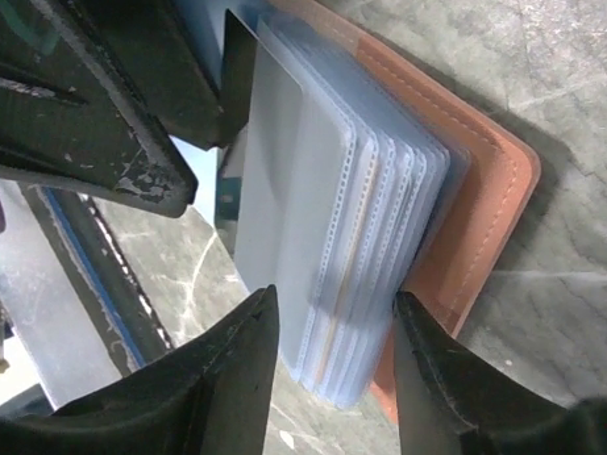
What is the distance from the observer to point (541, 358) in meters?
0.137

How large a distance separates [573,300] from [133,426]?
101mm

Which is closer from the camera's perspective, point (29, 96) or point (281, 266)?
point (29, 96)

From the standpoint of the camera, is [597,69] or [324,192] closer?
[597,69]

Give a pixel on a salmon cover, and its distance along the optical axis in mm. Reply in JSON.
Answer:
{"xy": [485, 191], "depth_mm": 124}

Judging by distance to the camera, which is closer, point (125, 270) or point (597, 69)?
point (597, 69)

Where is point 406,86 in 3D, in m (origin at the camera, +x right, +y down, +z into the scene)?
(0.025, -0.034, 0.134)

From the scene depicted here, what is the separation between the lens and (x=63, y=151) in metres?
0.147

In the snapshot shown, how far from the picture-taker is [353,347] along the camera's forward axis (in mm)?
149

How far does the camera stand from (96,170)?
15.0 centimetres

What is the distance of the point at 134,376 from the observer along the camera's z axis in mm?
91

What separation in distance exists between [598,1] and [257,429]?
0.107 metres

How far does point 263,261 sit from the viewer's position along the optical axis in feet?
0.579

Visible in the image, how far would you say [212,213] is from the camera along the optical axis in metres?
0.215

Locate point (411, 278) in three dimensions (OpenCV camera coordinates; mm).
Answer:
(28, 13, 144)

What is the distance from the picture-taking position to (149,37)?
186 mm

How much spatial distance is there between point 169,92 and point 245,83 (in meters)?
0.031

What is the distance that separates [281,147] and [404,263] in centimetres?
4.7
